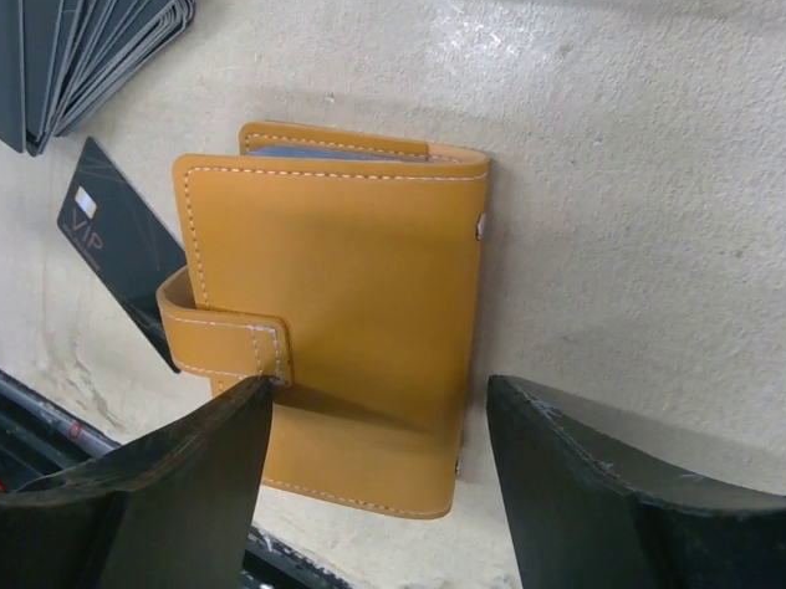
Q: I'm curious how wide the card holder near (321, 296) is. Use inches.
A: 3.4
